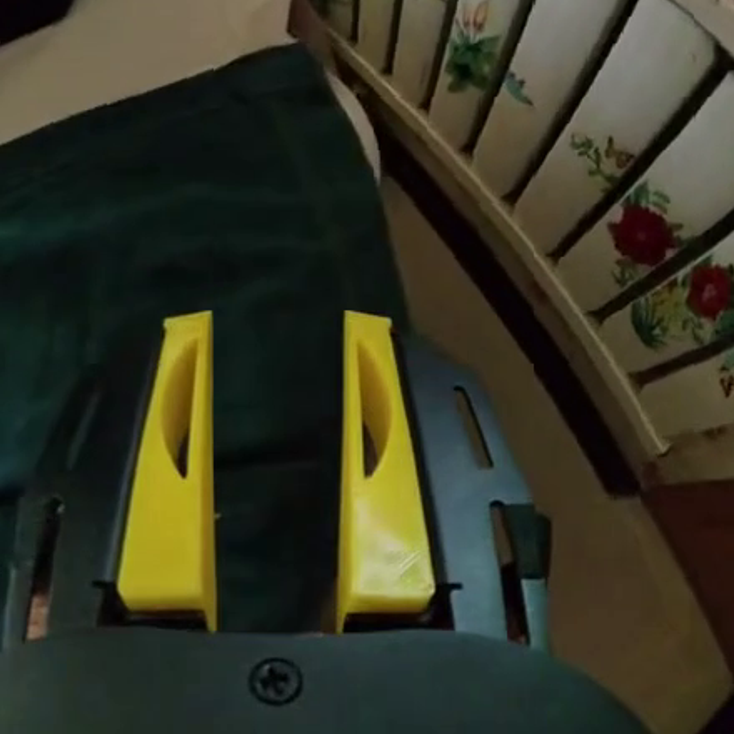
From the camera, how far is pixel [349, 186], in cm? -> It's about 27.1 cm away.
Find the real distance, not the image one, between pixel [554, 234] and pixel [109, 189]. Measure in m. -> Close to 0.701 m.
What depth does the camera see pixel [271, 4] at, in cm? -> 30.6 cm, roughly.
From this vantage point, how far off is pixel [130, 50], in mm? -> I'd say 281 mm.
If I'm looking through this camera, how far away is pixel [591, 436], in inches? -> I'd say 39.7 in.
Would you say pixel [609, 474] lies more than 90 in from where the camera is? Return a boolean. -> False
